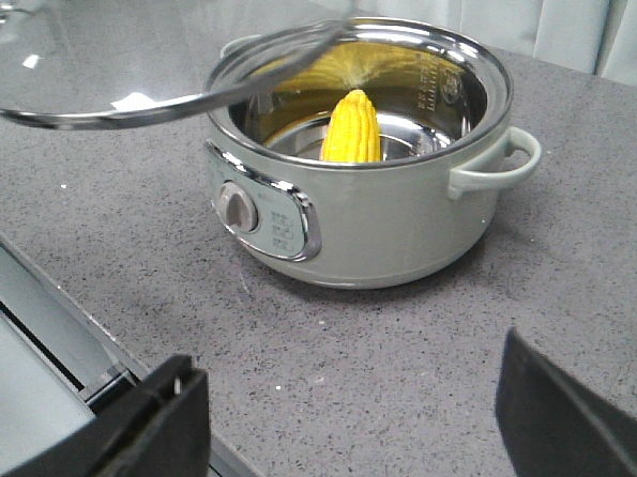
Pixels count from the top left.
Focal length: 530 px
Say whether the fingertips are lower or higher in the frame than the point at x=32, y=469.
Higher.
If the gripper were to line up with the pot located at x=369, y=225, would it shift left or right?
Right.
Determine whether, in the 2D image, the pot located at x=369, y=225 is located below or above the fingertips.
Above.
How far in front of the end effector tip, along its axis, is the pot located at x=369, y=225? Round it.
24 centimetres.
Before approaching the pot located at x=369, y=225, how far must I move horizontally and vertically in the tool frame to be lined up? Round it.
2 centimetres to the right, 4 centimetres down.
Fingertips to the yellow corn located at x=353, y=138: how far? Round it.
33 centimetres.
